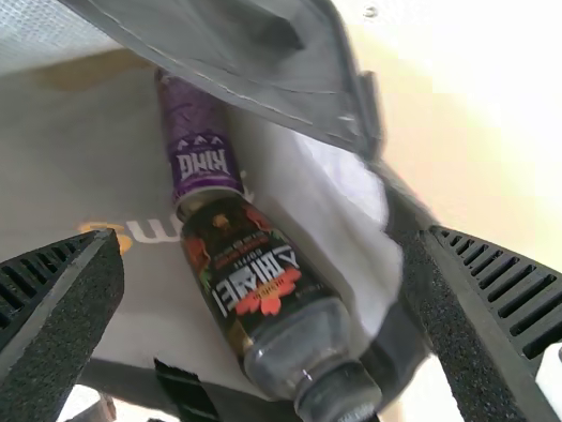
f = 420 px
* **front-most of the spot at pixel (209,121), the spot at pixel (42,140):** The spot at pixel (209,121)
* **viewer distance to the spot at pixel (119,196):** 37 centimeters
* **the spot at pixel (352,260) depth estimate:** 30 centimeters
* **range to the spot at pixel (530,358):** 7 centimeters
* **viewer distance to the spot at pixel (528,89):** 35 centimeters
